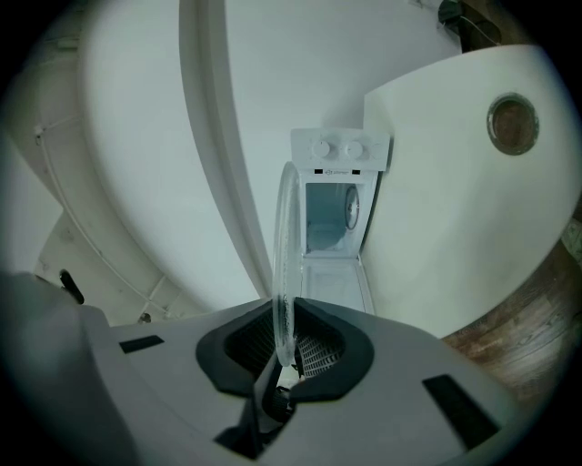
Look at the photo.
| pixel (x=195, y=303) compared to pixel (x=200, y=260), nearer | Pixel (x=200, y=260). |
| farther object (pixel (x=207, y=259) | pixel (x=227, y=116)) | Pixel (x=207, y=259). |
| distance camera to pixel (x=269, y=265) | 125 cm. |
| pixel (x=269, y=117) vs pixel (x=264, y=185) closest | Pixel (x=269, y=117). |
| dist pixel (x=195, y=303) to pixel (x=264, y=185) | 291 cm. |
